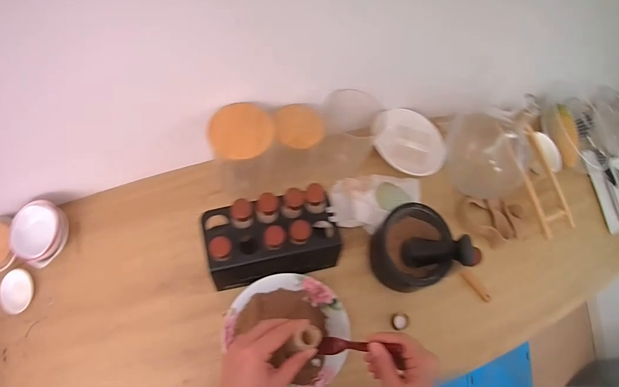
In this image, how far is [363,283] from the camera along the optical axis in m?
0.611

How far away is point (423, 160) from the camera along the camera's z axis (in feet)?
2.221

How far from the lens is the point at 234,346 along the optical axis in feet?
1.190

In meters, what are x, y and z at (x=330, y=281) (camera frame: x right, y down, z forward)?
(0.039, 0.150, 0.614)

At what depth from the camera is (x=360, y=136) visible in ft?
2.054

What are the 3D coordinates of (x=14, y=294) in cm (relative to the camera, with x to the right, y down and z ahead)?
(-54.7, 17.9, 48.8)

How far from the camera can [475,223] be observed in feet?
2.195

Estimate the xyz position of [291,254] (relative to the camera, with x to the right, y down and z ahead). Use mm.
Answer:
(-27, 92, 537)

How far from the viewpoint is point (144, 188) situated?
2.084ft

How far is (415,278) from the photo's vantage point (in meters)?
0.560

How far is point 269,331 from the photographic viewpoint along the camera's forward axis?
15.13 inches

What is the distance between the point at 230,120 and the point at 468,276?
50.4 cm

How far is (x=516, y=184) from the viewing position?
26.16 inches
